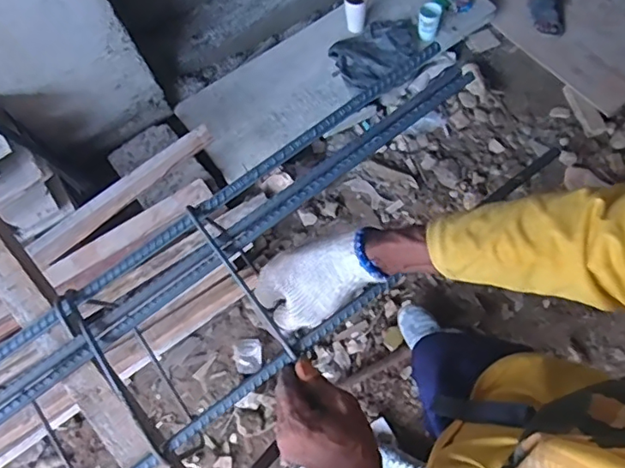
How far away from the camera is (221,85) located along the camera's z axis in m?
1.753

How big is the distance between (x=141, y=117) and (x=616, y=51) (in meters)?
1.711

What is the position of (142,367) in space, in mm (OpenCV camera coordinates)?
(-480, 378, 1544)

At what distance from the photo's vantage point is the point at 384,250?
18.19 inches

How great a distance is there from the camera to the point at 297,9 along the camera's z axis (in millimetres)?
1972

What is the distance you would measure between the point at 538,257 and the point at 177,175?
55.33 inches

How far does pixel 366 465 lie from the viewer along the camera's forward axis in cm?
49.9

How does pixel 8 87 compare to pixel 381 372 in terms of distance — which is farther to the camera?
pixel 381 372

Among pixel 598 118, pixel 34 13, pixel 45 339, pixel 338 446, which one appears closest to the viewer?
pixel 338 446

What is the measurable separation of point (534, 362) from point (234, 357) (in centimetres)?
117.0

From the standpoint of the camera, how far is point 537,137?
1.806 metres

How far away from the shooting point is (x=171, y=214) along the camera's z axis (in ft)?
5.089

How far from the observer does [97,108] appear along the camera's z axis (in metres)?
1.586

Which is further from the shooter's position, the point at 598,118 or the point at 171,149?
the point at 598,118

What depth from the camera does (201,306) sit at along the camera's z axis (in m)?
1.622

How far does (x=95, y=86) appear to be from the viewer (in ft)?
5.020

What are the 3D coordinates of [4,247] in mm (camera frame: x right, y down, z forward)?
(-347, 15, 621)

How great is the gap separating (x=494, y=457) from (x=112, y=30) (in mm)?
1373

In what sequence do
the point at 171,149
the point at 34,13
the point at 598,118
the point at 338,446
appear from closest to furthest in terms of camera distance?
the point at 338,446 < the point at 34,13 < the point at 171,149 < the point at 598,118

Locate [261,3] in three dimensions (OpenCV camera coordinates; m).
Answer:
(-0.179, -0.821, 1.899)

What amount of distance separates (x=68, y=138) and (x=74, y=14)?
383mm

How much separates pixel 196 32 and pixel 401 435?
1.433 metres

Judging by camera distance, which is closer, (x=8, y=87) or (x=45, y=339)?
(x=45, y=339)
